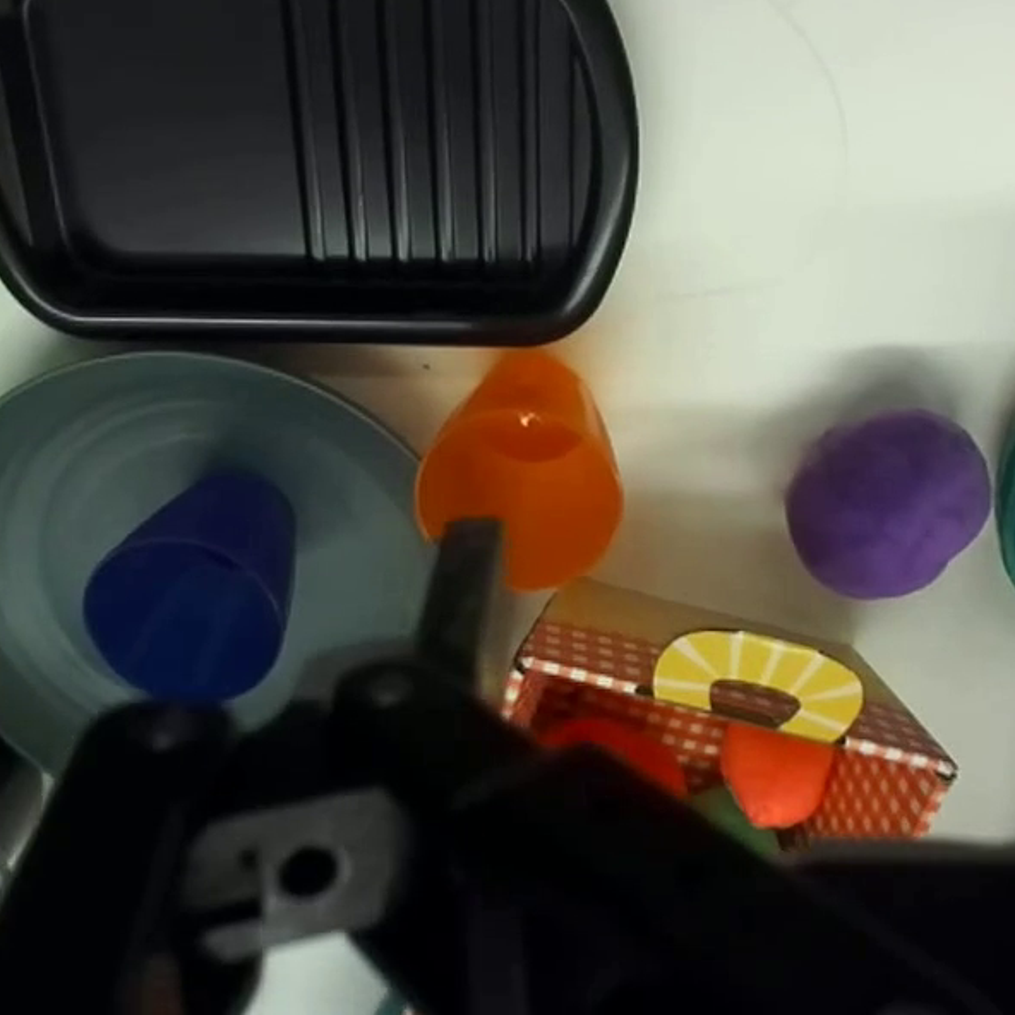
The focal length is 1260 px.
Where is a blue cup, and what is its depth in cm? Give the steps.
Location: (196, 588)
Endpoints: (119, 674), (295, 521)
Apparent size = √((295 - 119)² + (674 - 521)²) = 233 px
True size ≈ 9.5 cm
Depth = focal length × true size / apparent size = 1260 × 9.5 / 233 = 51.4 cm
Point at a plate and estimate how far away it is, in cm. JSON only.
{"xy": [28, 501], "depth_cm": 55.7}
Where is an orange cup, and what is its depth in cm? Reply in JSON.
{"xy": [527, 477], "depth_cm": 52.6}
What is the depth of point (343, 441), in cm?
53.9
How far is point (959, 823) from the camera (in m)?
0.64
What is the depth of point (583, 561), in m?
0.48
